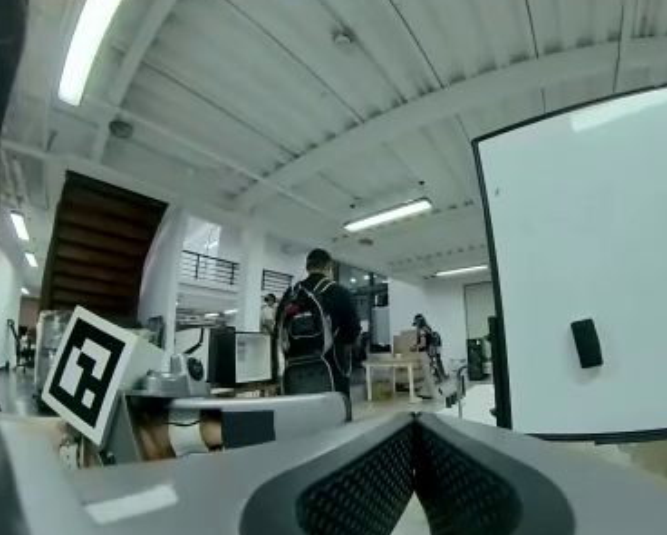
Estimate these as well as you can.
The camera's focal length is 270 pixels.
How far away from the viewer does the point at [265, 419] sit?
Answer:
0.14 m
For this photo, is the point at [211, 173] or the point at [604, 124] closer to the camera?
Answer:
the point at [604, 124]
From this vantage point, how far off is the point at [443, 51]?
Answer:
1.45 m
